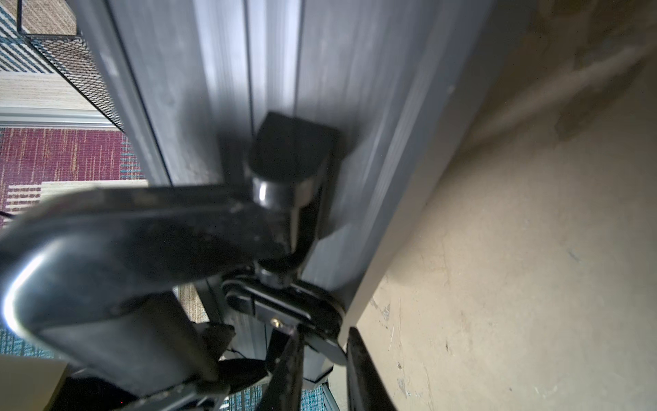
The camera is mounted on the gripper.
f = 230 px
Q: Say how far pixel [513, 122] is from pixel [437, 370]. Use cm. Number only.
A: 19.5
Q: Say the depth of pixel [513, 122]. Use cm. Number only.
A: 13.2
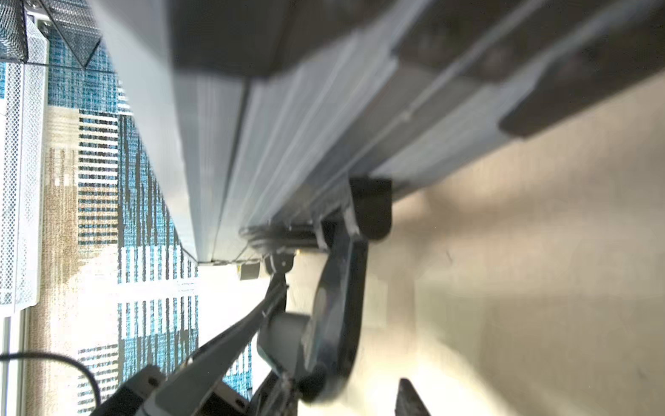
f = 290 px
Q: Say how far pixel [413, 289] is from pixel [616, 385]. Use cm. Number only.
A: 7.5
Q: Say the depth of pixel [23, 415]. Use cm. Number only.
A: 51.3
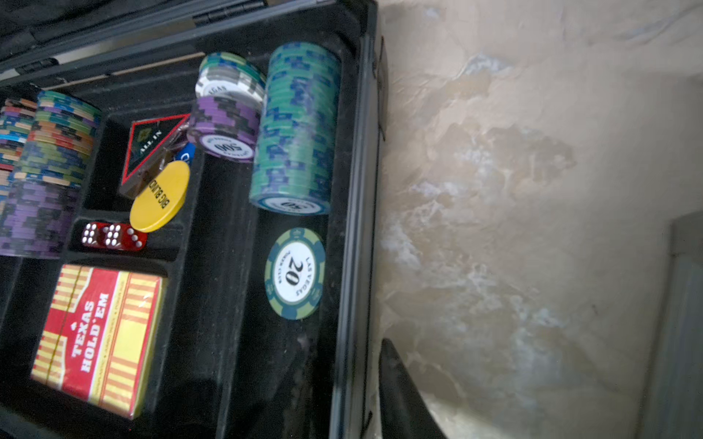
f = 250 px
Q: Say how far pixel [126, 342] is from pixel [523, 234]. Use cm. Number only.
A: 21.0
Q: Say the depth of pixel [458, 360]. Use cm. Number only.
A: 11.4
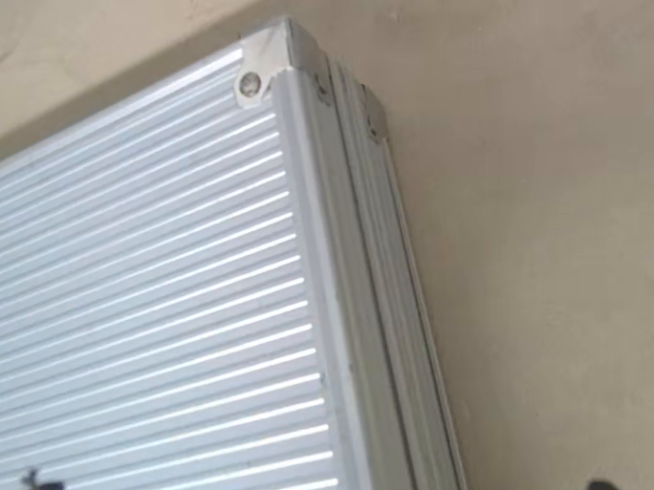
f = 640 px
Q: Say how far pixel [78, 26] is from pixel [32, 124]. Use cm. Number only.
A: 5.0
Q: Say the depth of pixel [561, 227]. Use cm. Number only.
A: 19.3
